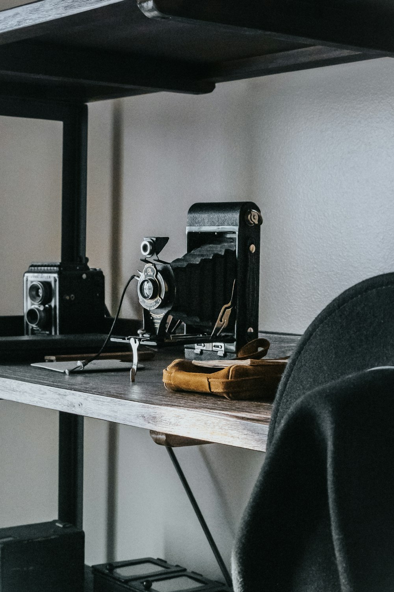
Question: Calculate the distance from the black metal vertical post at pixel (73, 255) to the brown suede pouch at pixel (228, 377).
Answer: Around 2.6 feet, point to point.

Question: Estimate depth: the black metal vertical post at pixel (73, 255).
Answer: 7.4 feet.

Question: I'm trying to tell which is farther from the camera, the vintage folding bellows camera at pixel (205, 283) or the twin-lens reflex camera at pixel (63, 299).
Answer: The twin-lens reflex camera.

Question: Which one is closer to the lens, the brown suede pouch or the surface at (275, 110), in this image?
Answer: Pretty sure it's the brown suede pouch.

